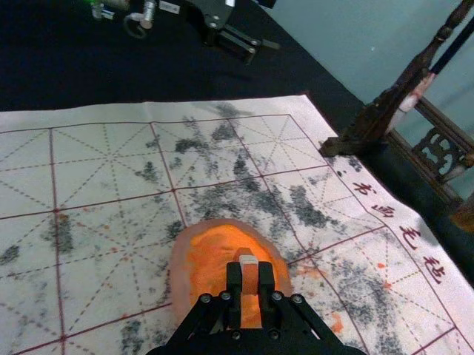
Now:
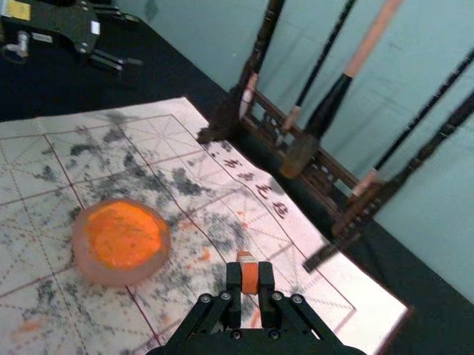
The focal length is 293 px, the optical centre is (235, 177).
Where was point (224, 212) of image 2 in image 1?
[359, 261]
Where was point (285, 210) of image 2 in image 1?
[441, 271]
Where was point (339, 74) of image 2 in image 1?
out of view
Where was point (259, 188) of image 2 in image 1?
[404, 232]
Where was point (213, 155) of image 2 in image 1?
[340, 174]
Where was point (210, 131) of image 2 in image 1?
[340, 142]
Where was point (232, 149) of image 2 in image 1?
[362, 169]
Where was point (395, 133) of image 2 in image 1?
out of view
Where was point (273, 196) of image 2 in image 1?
[424, 247]
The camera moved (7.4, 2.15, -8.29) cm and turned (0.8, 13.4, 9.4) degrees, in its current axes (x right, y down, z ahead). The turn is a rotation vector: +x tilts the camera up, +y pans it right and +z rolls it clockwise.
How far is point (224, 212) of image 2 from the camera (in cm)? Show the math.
Match in image 1: (359, 261)
Lens distortion: small
With the camera's turn undone = (359, 261) rotated by (-0.8, -13.4, -9.4) degrees = (296, 245)
Parallax in x = 296 − 224 = 72 px
Pixels from centre = 296 − 235 = 61 px
Depth = (focal length × move right − pixels from centre × move ahead) / parallax = (293 × 7.4 − 61 × (-8.29)) / 72 = (2168.2 − (-505.69)) / 72 = 2673.89 / 72 = 37.1 cm
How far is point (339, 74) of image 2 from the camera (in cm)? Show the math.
Match in image 1: out of view, so can't triangulate
Estimated depth ≈ 44.3 cm
